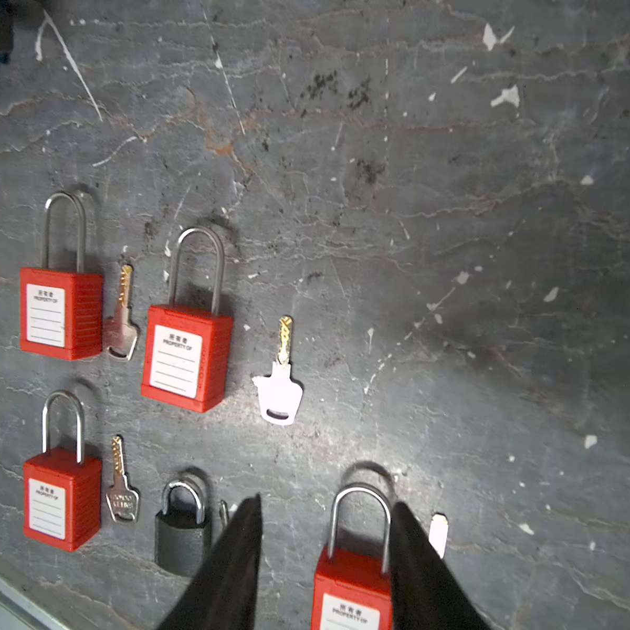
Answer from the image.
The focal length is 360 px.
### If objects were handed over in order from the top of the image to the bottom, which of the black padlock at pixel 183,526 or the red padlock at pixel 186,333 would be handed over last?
the black padlock

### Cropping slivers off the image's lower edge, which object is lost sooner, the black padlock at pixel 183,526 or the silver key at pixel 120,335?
the black padlock

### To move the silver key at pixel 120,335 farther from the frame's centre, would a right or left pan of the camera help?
right

